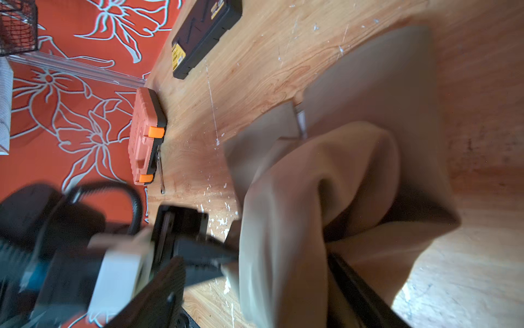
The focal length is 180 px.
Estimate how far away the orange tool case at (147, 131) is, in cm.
58.2
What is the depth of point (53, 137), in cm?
62.0
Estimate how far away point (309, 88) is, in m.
0.201
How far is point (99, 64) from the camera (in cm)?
69.2
